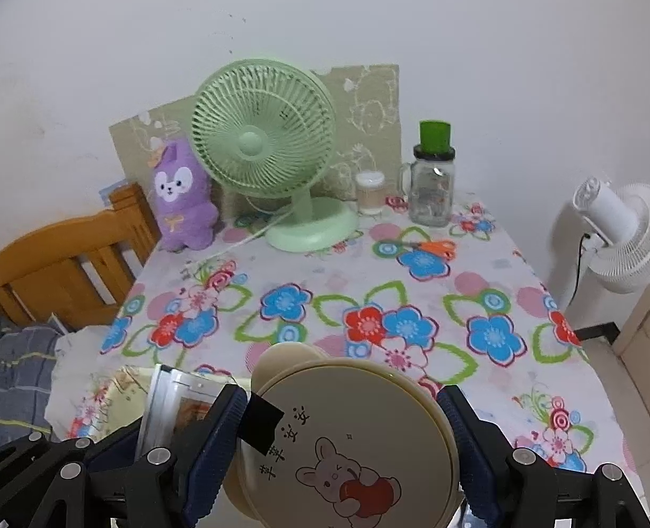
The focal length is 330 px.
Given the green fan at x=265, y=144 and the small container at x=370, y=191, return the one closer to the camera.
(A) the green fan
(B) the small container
A
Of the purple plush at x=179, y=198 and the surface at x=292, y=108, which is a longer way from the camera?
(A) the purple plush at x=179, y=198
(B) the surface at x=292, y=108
A
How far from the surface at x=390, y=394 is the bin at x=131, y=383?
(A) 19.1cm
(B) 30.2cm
B
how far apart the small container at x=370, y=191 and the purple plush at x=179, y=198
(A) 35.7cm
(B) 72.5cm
A
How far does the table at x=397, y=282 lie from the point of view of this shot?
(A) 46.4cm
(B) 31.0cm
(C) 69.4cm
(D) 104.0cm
A
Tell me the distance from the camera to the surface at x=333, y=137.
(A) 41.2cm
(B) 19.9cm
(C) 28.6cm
A
